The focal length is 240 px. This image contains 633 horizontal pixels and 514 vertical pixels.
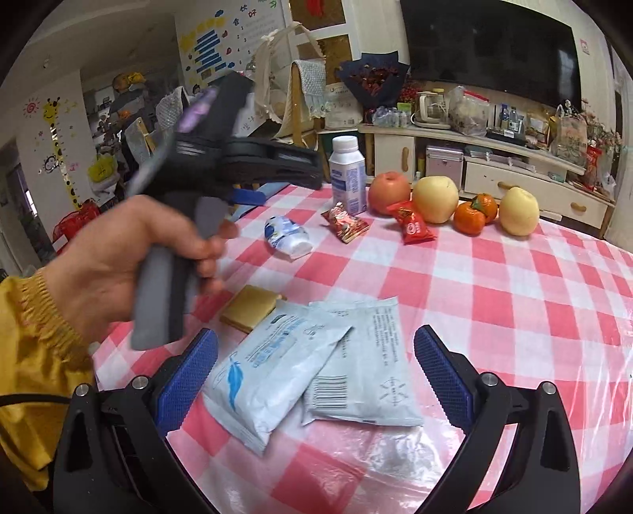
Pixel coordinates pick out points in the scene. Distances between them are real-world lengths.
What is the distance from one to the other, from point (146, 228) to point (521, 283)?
38.9 cm

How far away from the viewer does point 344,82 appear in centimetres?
118.3

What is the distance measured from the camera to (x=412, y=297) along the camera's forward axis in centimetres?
25.8

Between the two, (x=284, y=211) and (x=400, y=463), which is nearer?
(x=400, y=463)

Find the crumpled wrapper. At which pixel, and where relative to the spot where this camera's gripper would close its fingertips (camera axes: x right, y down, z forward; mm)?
(287, 237), offset (-44, -70, 209)

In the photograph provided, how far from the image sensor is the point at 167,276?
0.13m

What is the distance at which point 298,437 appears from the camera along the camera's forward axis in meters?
0.16

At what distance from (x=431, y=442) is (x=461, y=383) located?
12.6 centimetres

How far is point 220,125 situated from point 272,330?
0.587 feet

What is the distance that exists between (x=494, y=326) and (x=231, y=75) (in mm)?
343

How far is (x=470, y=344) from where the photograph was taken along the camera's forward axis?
19.5 centimetres

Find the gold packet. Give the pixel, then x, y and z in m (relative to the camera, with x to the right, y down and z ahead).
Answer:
(253,308), at (-0.072, 0.053, 0.263)

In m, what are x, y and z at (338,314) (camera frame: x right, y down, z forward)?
(0.021, 0.054, 0.241)

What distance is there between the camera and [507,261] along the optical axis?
0.27m

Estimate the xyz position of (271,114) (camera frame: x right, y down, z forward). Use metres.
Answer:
(-0.252, -0.800, 1.138)

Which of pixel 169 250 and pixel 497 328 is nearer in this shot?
pixel 169 250

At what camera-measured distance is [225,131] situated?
0.14 meters

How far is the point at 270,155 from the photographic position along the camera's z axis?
0.16m

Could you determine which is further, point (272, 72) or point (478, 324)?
point (272, 72)
